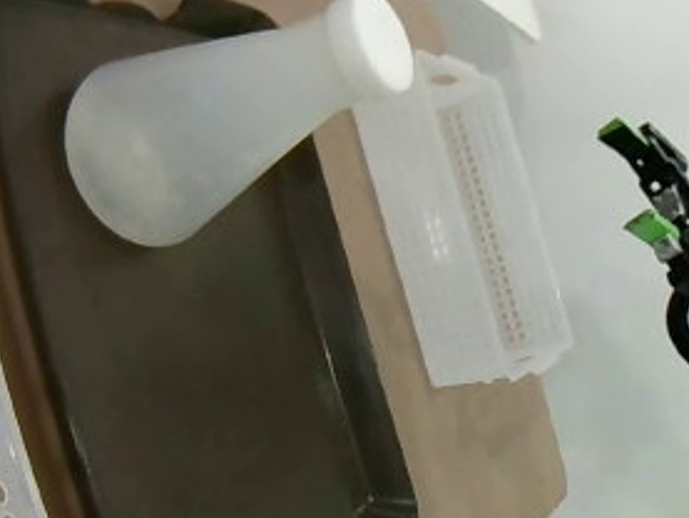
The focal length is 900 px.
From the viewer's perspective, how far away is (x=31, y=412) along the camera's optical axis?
39.4cm

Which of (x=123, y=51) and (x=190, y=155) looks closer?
(x=190, y=155)

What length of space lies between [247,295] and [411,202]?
0.747 ft

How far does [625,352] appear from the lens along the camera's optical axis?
172.5cm

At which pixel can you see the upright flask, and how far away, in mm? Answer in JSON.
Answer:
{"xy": [212, 133], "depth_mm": 430}

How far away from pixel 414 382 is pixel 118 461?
0.355m

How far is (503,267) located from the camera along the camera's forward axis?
0.908m

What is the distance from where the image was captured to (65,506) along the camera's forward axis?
15.51 inches

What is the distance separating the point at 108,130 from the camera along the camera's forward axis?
0.445 meters

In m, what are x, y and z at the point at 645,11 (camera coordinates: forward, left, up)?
(1.596, -0.547, 0.480)

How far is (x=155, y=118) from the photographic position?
435 mm

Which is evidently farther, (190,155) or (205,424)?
(205,424)

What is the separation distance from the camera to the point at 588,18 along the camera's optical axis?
163.4 centimetres

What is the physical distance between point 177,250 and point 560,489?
2.067 ft

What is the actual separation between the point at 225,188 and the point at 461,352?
14.15 inches

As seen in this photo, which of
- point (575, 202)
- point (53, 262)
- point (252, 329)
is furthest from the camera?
point (575, 202)

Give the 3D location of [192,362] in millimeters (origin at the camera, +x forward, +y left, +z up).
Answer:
(497, 85, -56)

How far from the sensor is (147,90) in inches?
17.26
